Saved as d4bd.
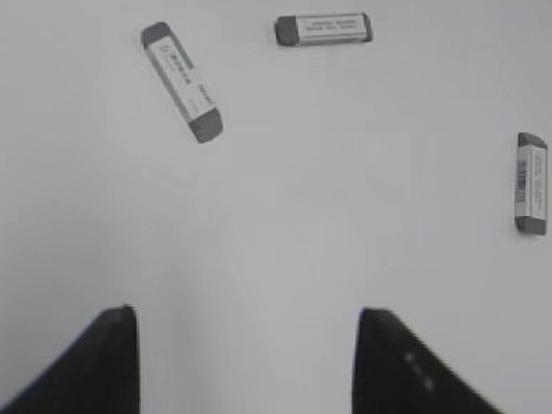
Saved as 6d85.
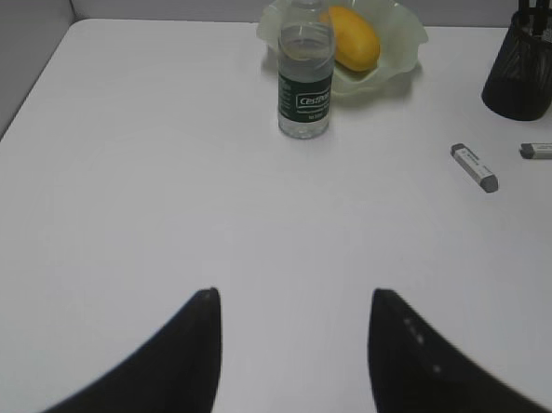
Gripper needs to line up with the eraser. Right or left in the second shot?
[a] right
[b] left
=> [a]
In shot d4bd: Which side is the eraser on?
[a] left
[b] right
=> [a]
